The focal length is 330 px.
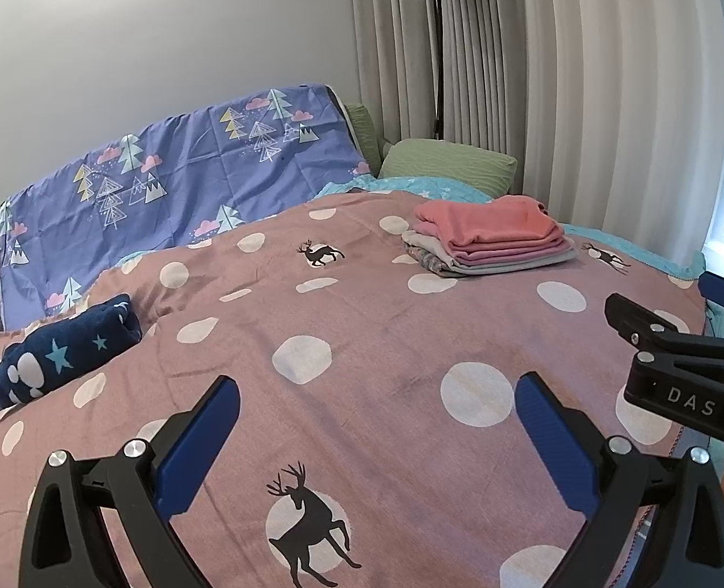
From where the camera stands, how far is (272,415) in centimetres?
27.8

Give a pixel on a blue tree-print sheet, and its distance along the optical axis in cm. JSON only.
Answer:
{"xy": [179, 185], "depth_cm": 94.0}

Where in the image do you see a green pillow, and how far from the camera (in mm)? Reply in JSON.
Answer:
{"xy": [449, 165], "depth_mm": 979}

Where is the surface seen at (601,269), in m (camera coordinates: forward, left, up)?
(0.420, -0.376, 0.034)

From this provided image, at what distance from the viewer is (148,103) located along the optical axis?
917 millimetres

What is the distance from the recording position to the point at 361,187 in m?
1.016

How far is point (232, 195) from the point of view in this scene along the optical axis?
40.22 inches

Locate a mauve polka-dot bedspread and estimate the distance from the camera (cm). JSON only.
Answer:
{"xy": [373, 341], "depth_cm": 35.5}

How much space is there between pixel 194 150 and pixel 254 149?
22.1 centimetres

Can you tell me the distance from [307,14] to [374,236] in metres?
1.261

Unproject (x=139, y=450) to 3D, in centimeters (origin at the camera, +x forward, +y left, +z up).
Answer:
(6.0, 5.4, -3.8)

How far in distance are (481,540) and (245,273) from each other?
2.066 feet

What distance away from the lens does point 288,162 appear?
1.097 meters

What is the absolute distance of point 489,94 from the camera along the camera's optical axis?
0.929 m

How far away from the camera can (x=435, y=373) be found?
1.010 feet

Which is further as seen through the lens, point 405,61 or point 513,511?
point 405,61

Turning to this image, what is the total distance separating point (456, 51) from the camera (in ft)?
3.086

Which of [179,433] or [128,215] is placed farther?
[128,215]

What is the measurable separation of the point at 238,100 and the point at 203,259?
733 mm

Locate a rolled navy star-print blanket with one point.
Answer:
[60, 349]

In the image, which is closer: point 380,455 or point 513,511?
point 513,511
